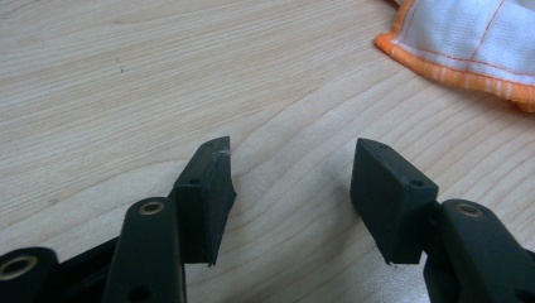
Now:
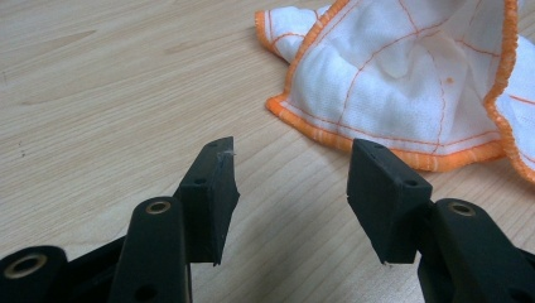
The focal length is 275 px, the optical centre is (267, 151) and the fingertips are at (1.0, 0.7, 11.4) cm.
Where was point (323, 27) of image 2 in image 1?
out of view
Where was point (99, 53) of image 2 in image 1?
out of view
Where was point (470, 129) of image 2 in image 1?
out of view
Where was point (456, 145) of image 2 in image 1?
out of view
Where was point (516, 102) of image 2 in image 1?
out of view
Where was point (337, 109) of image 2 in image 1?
[471, 43]
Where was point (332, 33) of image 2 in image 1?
out of view
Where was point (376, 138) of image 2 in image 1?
[518, 75]
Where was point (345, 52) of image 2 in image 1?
out of view
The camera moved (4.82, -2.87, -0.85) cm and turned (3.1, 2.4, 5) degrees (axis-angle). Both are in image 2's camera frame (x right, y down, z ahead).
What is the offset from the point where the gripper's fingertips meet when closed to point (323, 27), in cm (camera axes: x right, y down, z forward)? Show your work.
In image 1: out of view, so can't triangulate
Estimated depth ~ 15.2 cm
Right of the camera = (x - centre x) * depth / focal length = (323 - 267) * 15.2 / 275 = 3.1 cm
Down from the camera = (y - centre y) * depth / focal length = (27 - 151) * 15.2 / 275 = -6.9 cm
From the fingertips = (right, down, depth) - fingertips = (3.1, -6.9, 15.2) - (1.0, 0.7, 11.4) = (2.1, -7.6, 3.8) cm
Is that point where the fingertips would close? no
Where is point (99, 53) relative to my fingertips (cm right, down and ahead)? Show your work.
In image 1: out of view, so can't triangulate
Estimated depth ~ 19.1 cm
Right of the camera ~ -11.9 cm
Down from the camera ~ -6.9 cm
From the fingertips = (right, down, depth) - fingertips = (-11.9, -6.9, 19.1) - (1.0, 0.7, 11.4) = (-12.9, -7.6, 7.7) cm
Is that point where the fingertips would close? no
